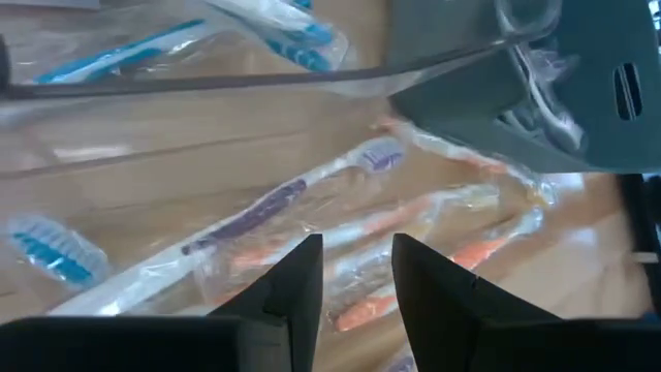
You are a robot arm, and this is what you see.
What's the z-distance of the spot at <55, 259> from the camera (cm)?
The distance between the lens and the spot at <55, 259> is 9.7 centimeters.

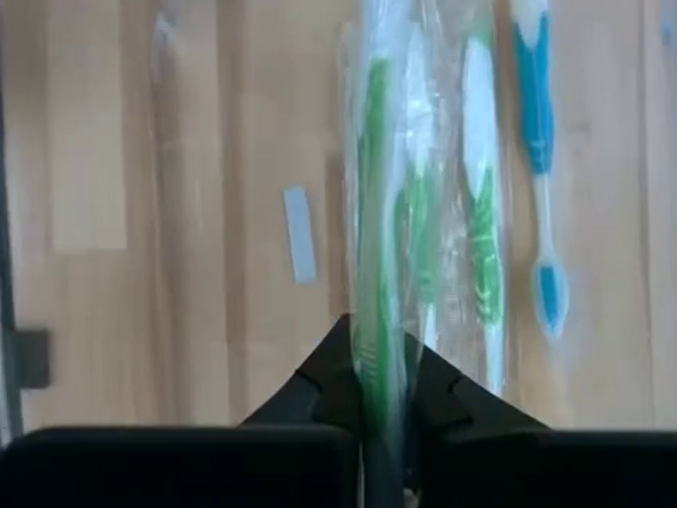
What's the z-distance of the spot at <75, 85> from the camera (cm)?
The distance between the lens and the spot at <75, 85> is 19.2 centimeters.

